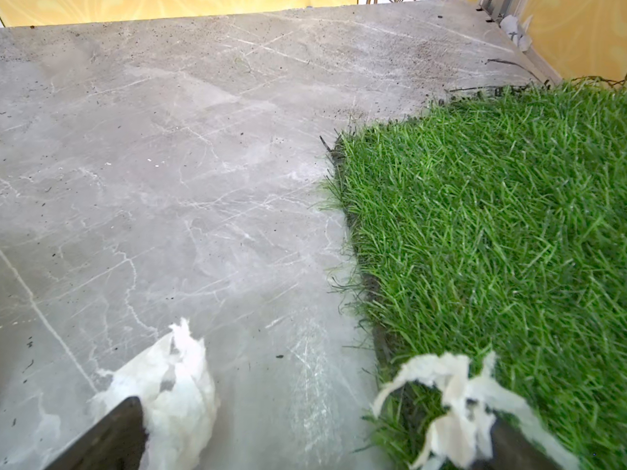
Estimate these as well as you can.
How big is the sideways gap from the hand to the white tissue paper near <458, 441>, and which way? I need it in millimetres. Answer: right: 43
